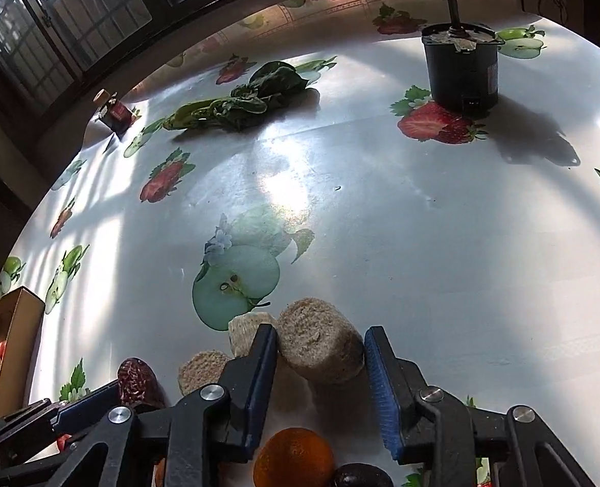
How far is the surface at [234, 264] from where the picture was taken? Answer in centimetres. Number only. 19.2
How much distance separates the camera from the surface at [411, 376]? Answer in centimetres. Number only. 8.5
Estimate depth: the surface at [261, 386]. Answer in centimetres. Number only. 8.7
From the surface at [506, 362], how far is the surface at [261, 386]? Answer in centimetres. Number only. 9.8
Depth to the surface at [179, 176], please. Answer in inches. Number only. 11.4
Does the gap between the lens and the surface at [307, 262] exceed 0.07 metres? yes
